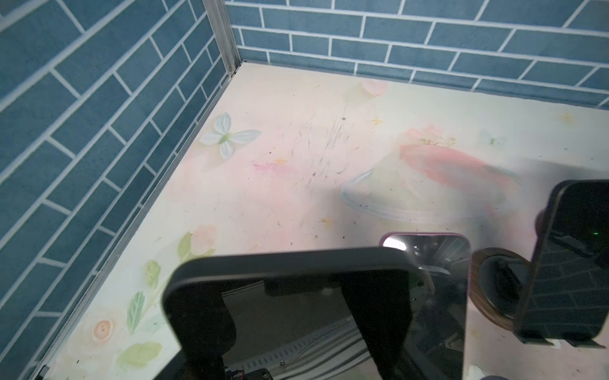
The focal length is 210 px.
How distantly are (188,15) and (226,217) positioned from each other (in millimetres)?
393

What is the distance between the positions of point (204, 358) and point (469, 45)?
0.583m

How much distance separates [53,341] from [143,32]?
472 mm

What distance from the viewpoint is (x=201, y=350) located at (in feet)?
0.226

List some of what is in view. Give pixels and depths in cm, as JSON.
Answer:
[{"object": "purple-rimmed phone", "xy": [428, 250], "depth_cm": 17.1}, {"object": "wood-footed stand", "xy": [481, 299], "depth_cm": 25.9}]

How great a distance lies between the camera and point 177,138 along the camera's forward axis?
46.7 cm

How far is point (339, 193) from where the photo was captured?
346 mm

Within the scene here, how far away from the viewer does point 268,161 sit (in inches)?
15.23

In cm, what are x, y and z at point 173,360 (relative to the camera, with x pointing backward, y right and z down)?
(-7.2, -4.2, 4.8)

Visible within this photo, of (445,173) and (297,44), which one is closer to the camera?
(445,173)

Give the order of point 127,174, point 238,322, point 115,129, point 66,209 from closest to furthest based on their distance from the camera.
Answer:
point 238,322 < point 66,209 < point 115,129 < point 127,174

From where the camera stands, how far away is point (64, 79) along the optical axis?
10.54 inches

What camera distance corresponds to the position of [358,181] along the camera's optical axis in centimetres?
35.4

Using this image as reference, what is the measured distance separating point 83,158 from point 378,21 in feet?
1.790

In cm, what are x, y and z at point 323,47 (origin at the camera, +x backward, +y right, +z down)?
(-48.3, 6.0, -33.9)

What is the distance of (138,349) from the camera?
27.1cm

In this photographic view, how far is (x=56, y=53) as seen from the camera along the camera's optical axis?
25.6 cm
